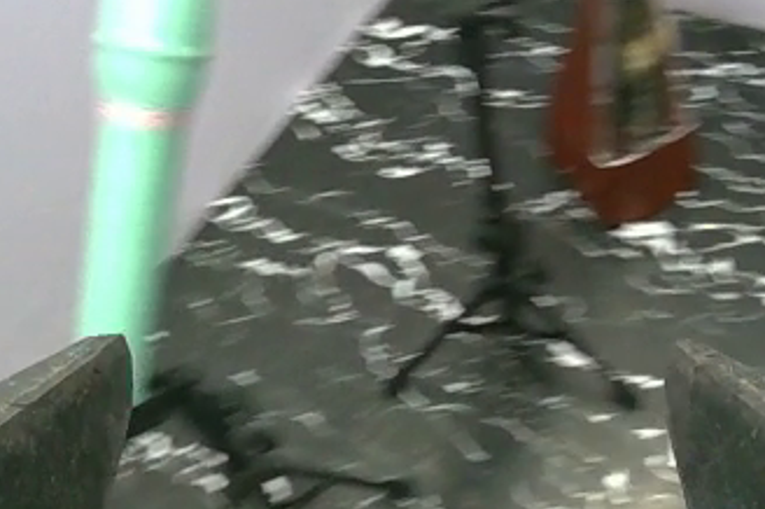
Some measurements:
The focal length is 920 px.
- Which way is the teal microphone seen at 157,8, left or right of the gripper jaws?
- left
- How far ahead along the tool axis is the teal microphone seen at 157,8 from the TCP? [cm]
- roughly 22.7 centimetres
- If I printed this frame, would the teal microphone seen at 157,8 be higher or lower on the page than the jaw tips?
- higher
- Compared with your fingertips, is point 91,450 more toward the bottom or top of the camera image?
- bottom
